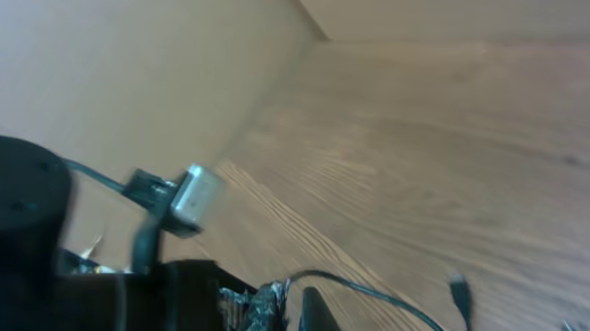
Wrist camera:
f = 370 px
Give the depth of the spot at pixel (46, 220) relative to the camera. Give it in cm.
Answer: 13.4 cm.
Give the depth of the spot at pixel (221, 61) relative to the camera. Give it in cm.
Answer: 87.2 cm.
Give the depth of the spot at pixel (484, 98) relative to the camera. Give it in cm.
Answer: 48.2 cm.
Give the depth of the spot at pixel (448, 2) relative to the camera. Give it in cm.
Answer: 54.3 cm.
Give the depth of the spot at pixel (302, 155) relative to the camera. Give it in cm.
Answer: 68.9 cm.
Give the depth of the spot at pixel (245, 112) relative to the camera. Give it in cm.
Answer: 93.0 cm.
